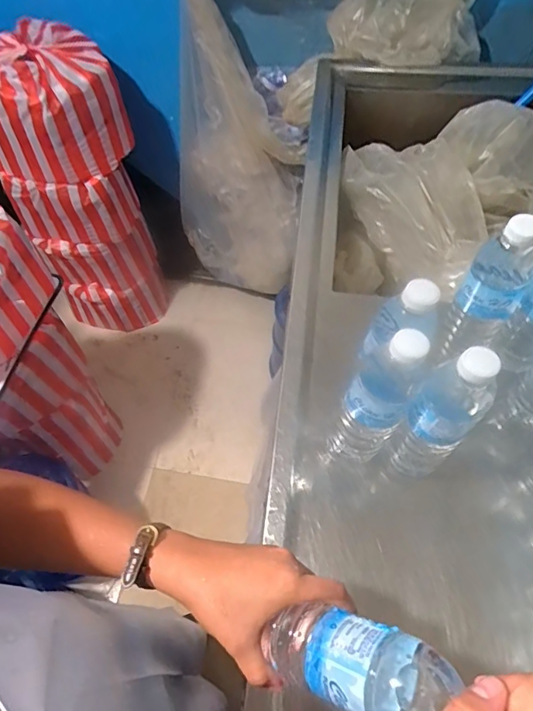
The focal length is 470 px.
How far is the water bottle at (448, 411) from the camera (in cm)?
47.1
